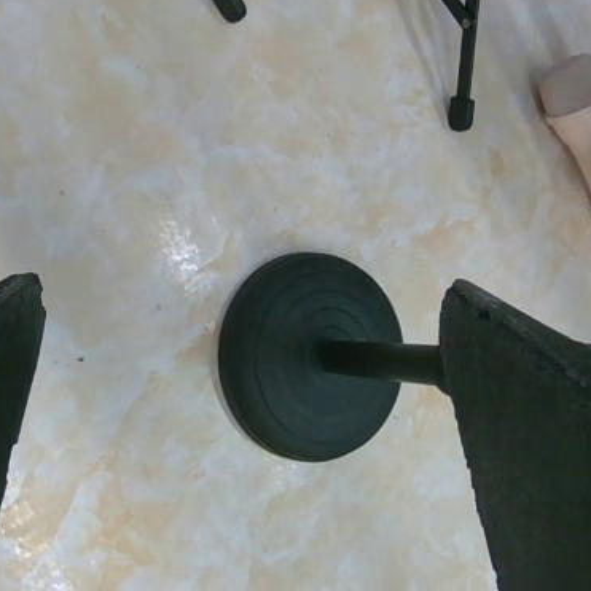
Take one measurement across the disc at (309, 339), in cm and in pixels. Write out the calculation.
True size ≈ 10.7 cm
Endpoints: (309, 254), (309, 461)
Size in pixels = 461 - 254 = 207 px
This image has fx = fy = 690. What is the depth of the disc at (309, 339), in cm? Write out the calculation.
Depth = focal length × true size / size in pixels = 690 × 10.7 / 207 = 35.7 cm
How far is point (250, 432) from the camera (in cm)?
34.9
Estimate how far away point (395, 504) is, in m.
0.387
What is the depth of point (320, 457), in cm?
35.6
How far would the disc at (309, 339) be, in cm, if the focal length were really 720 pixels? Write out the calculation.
Depth = focal length × true size / size in pixels = 720 × 10.7 / 207 = 37.2 cm
